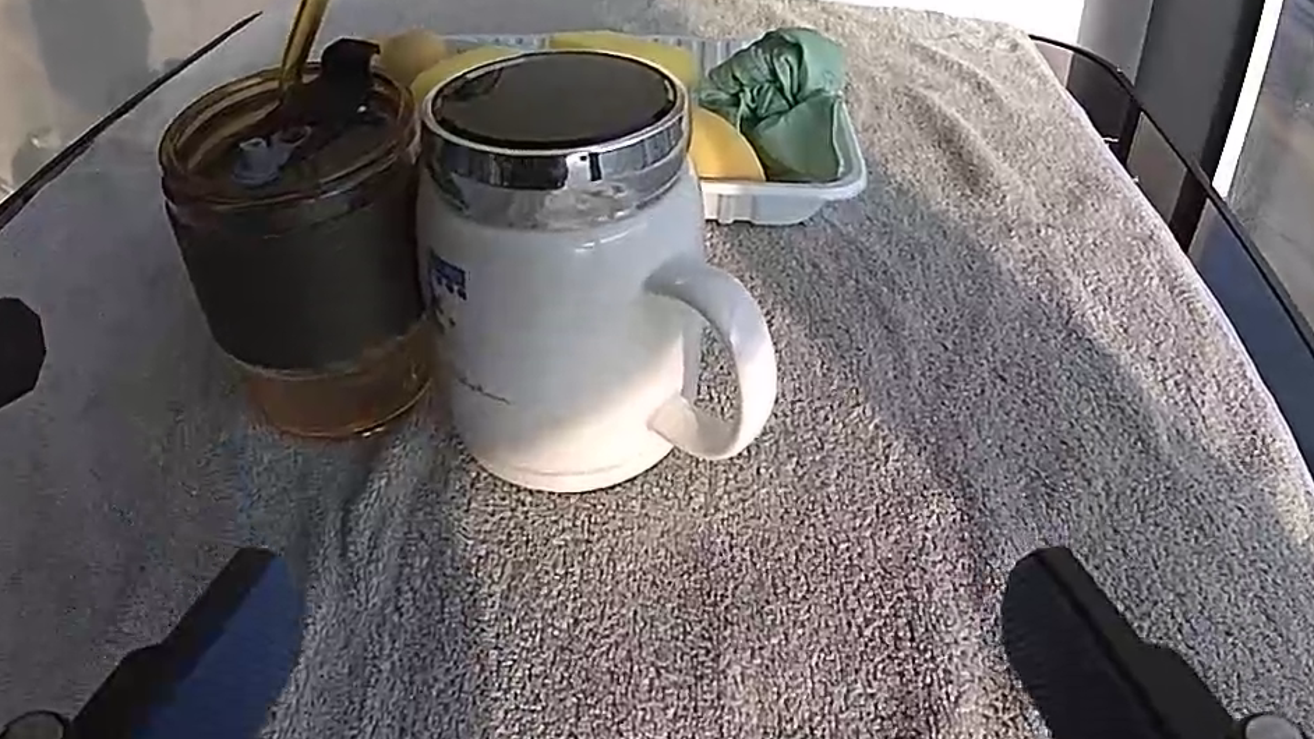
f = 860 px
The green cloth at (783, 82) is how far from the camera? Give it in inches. Approximately 16.5 inches.
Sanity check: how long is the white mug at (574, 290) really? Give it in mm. Approximately 135 millimetres.
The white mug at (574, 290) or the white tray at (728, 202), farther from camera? The white tray.
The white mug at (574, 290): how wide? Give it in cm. Approximately 8.0 centimetres.
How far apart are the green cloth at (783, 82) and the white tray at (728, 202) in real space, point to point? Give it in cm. Approximately 8.2 centimetres.
